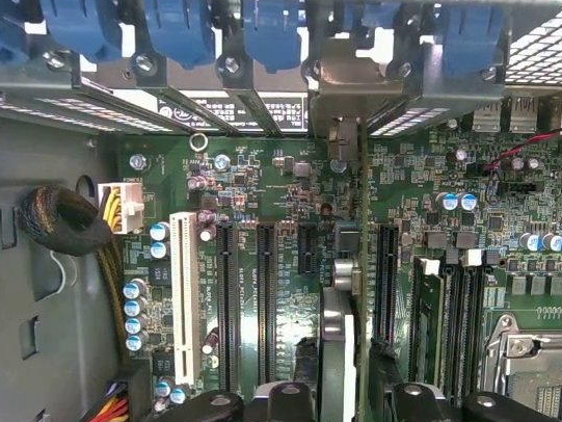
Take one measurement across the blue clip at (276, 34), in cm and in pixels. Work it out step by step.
True span ≈ 1.1 cm
Opposite edges: (244, 34), (298, 34)
Span in pixels = 298 - 244 = 54 px
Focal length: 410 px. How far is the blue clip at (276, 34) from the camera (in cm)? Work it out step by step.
Distance = focal length * true span / span in pixels = 410 * 1.1 / 54 = 8.4 cm
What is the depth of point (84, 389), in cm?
18.8
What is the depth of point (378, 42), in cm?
9.6
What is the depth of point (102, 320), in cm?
20.3
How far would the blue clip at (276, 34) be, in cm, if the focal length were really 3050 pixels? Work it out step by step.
Distance = focal length * true span / span in pixels = 3050 * 1.1 / 54 = 62.1 cm
